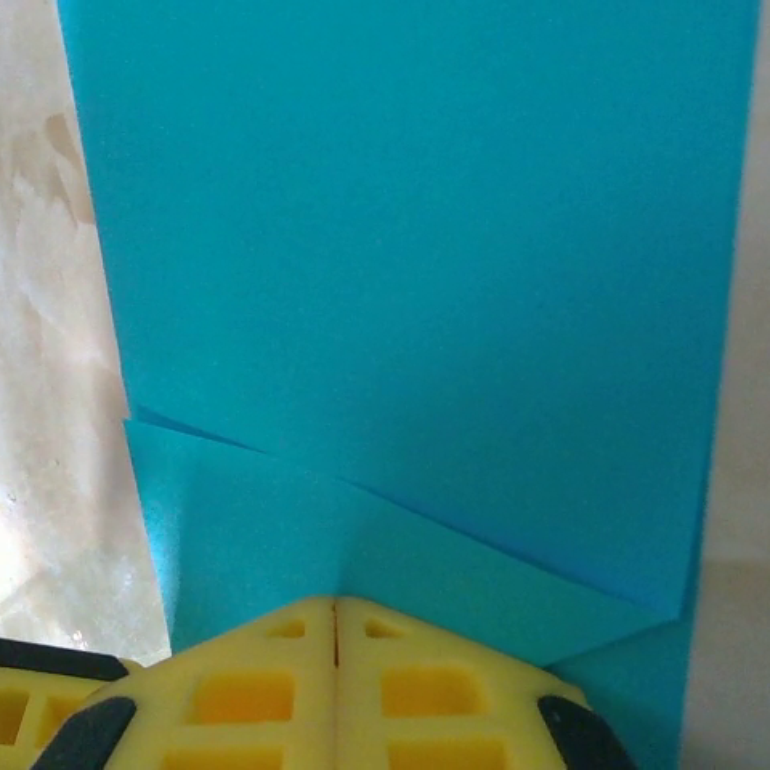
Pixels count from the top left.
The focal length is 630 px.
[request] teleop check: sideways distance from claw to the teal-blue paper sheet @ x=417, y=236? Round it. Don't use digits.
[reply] Right: one centimetre.
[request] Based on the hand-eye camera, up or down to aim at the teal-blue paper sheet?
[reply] Up.
